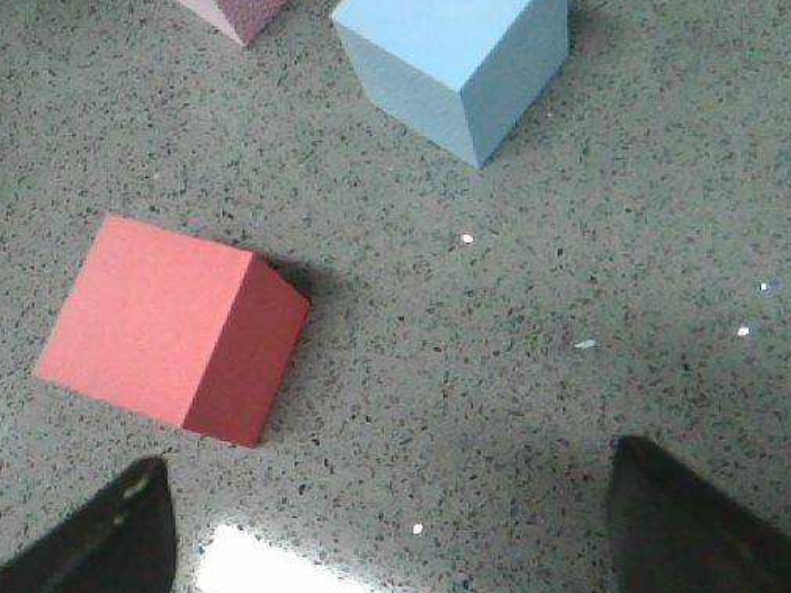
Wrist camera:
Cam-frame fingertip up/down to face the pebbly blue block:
Up
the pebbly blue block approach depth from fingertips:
180 mm
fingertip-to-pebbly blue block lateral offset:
Right 19 mm
